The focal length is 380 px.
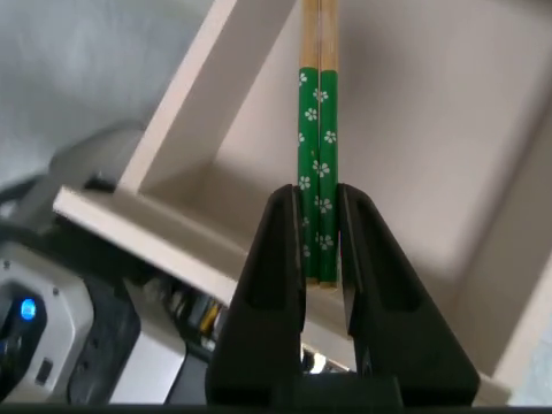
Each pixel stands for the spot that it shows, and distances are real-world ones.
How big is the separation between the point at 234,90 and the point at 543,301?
1.142ft

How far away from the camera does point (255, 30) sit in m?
0.389

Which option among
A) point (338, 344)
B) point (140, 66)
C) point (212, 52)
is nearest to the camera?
point (338, 344)

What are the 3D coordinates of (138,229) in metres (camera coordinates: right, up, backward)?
(-0.093, -0.015, -0.259)

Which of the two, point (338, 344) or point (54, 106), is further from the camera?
point (54, 106)

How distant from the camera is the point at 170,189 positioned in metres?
0.384

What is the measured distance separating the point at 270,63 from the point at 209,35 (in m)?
0.139

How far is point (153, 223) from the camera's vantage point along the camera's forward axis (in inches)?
11.03

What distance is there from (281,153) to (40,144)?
0.757 m

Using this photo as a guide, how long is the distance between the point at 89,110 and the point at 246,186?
2.059 feet

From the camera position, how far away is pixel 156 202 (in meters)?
0.338

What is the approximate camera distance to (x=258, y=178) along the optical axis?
1.478ft

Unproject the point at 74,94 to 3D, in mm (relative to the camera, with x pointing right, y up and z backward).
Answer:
(-472, 263, -897)

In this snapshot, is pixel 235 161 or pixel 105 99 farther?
pixel 105 99

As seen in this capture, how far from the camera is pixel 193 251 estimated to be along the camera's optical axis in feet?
0.868

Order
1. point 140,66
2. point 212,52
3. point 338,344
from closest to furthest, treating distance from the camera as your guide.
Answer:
point 338,344
point 212,52
point 140,66

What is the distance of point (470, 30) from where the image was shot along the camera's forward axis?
0.425 m

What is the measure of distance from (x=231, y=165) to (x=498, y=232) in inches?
11.95

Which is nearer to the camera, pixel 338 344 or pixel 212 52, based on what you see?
pixel 338 344

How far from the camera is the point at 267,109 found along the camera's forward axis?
1.486 ft

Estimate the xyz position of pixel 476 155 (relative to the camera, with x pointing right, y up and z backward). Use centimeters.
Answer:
(23.3, 5.9, -42.6)

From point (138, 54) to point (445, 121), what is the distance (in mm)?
699

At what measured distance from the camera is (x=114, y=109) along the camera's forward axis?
2.876 feet
